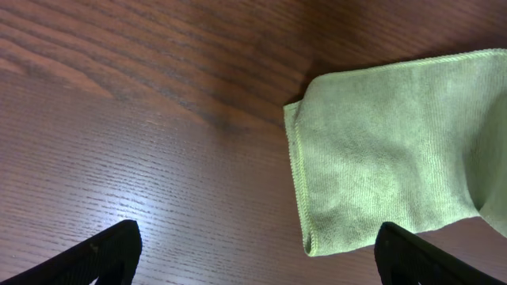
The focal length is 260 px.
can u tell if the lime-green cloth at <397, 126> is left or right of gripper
Right.
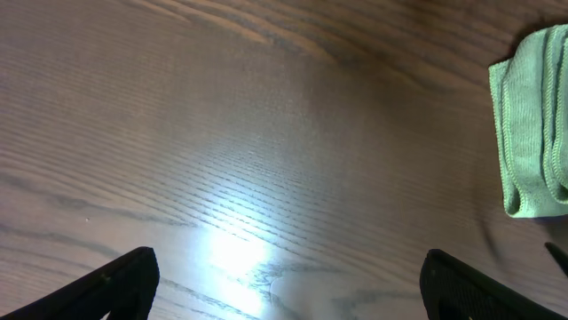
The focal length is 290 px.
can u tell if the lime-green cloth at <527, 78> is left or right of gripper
Right.
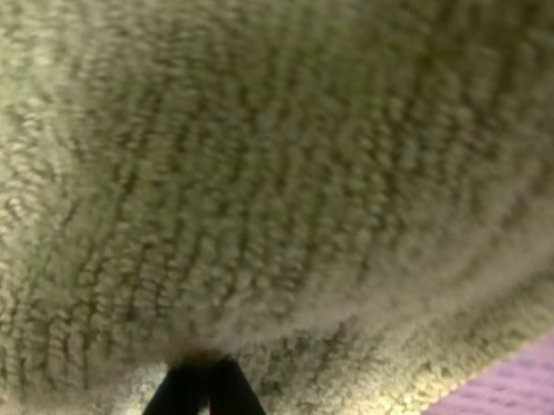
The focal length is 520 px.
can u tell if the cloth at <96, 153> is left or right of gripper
Left.
